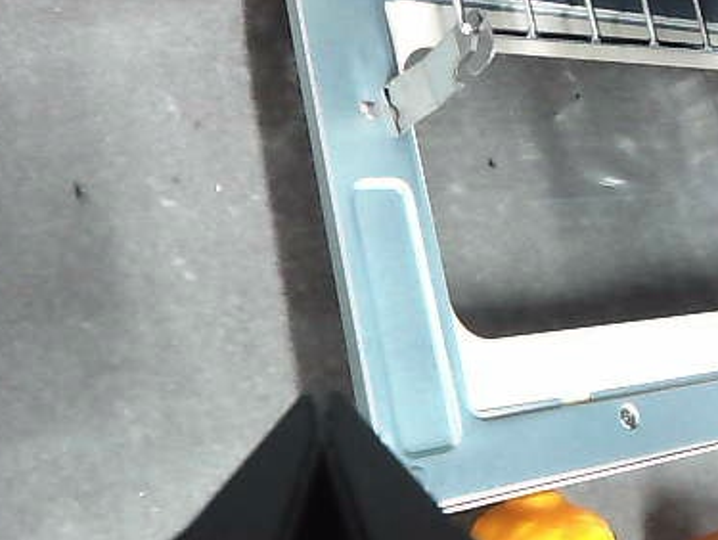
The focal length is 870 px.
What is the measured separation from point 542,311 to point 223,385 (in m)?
0.12

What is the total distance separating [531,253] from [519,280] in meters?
0.01

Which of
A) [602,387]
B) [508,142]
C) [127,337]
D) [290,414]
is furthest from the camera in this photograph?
[508,142]

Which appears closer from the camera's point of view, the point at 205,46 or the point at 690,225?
the point at 205,46

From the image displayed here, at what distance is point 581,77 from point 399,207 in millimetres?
148

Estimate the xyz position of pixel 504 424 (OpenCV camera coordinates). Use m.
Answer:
(0.038, 0.040, 0.233)

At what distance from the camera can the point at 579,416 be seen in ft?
0.81

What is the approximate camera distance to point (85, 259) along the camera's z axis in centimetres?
23.1

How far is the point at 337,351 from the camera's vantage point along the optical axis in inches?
10.34

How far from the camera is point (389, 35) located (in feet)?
0.83

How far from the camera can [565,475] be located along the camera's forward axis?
0.24 metres

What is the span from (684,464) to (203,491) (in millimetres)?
184

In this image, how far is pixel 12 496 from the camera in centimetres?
20.9

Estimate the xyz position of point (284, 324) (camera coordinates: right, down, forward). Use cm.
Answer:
(-2.2, 1.6, 25.6)

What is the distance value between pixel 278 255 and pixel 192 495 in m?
0.07

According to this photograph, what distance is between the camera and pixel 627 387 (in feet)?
0.85

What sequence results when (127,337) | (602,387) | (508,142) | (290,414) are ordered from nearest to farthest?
(290,414), (127,337), (602,387), (508,142)

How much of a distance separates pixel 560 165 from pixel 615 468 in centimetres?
12.5

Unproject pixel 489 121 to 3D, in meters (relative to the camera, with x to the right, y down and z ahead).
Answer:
(0.047, -0.054, 0.316)

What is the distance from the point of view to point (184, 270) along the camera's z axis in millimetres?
244

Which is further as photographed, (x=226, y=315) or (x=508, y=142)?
(x=508, y=142)

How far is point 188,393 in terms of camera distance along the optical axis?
23.6 centimetres
